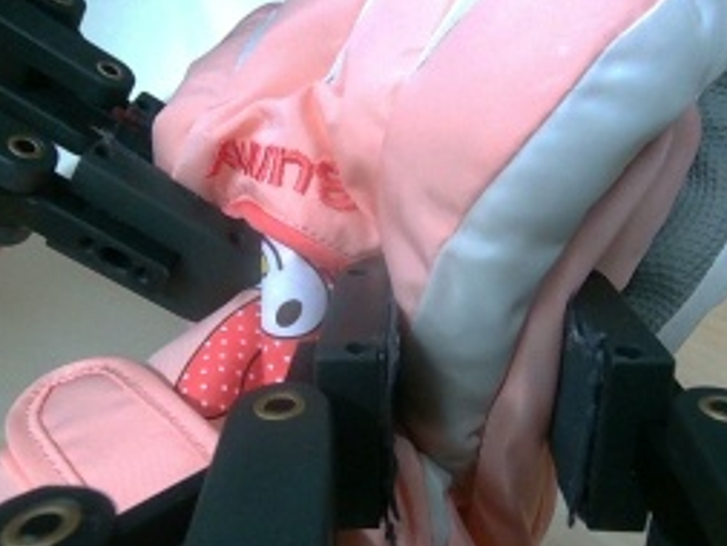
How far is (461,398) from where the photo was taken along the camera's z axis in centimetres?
9.0

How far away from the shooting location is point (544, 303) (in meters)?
0.088

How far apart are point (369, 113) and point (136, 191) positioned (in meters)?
0.044

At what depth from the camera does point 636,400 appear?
0.073 metres

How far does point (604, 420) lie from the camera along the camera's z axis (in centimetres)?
7.5

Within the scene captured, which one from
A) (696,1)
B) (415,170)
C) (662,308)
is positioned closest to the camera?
(696,1)

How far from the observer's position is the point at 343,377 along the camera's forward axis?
0.246ft

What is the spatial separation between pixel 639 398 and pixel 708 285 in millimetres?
58

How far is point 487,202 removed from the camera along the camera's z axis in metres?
0.077

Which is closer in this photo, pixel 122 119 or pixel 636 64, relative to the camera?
pixel 636 64

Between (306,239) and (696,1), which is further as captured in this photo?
(306,239)

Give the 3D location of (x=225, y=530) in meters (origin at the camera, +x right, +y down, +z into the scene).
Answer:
(-0.012, 0.022, 0.053)

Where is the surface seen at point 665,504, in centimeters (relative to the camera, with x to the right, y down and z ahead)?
(3.5, 2.7, 7.0)

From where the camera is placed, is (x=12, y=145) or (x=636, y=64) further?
(x=12, y=145)

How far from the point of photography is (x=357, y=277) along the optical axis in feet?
0.323

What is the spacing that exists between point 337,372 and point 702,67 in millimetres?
55

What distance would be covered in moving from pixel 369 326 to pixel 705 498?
0.142 ft

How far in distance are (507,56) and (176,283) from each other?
61mm

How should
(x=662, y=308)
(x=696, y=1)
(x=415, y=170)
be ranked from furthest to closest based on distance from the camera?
(x=662, y=308) → (x=415, y=170) → (x=696, y=1)

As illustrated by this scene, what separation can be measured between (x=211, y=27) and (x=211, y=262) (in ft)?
1.437

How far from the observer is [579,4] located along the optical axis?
7.0 cm

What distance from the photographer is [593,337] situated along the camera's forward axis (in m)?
0.080

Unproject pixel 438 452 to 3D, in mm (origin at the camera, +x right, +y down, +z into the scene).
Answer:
(11, 27, 94)
